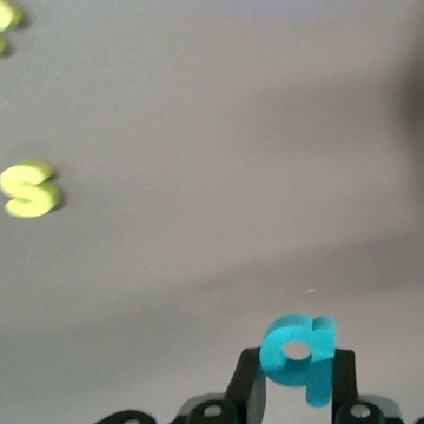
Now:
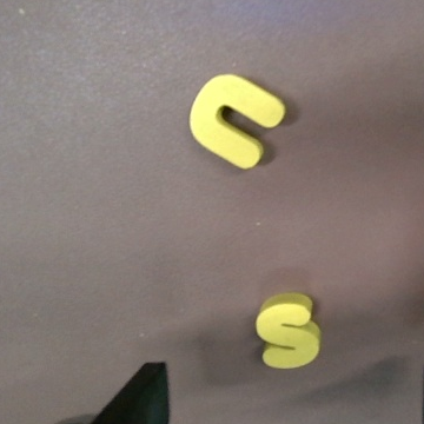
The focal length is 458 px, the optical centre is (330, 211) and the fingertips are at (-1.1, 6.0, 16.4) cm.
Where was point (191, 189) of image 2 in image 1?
out of view
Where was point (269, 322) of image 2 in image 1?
[9, 180]
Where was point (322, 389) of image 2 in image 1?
[61, 236]
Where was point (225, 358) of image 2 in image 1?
out of view
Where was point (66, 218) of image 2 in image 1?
out of view
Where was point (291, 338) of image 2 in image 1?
[29, 193]
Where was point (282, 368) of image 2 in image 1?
[21, 216]
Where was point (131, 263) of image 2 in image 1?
out of view
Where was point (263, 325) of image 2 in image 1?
[4, 182]
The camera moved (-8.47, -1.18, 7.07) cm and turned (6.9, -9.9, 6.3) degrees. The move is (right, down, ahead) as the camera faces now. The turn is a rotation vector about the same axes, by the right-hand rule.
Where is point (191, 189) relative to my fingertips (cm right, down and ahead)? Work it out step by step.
Match in image 1: out of view, so can't triangulate
Depth ≈ 14.7 cm
Right of the camera = (x - centre x) · depth / focal length = (191 - 330) · 14.7 / 458 = -4.5 cm
Down from the camera = (y - centre y) · depth / focal length = (189 - 211) · 14.7 / 458 = -0.7 cm
Offset = (right, down, depth) - fingertips = (-4.5, -0.7, 14.7) - (-1.1, 6.0, 16.4) = (-3.4, -6.7, -1.7) cm
Is that point where the fingertips would close? no
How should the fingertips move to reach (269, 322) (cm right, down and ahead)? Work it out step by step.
Match in image 1: (9, 180)
Lens distortion: small
With the camera's turn undone = (9, 180) rotated by (-6.9, 9.9, -6.3) degrees = (116, 264)
Parallax in x = 116 - 269 = -153 px
Pixels from centre = 116 - 330 = -214 px
Depth = (focal length · move right - pixels from centre · move ahead) / parallax = (458 · (-8.47) - (-214) · 7.07) / (-153) = (-3879.26 - (-1512.98)) / (-153) = -2366.28 / (-153) = 15.5 cm
Right of the camera = (x - centre x) · depth / focal length = (269 - 330) · 15.5 / 458 = -2.1 cm
Down from the camera = (y - centre y) · depth / focal length = (322 - 211) · 15.5 / 458 = 3.8 cm
Offset = (right, down, depth) - fingertips = (-2.1, 3.8, 15.5) - (-1.1, 6.0, 16.4) = (-1.0, -2.2, -0.9) cm
Is that point where the fingertips would close? no
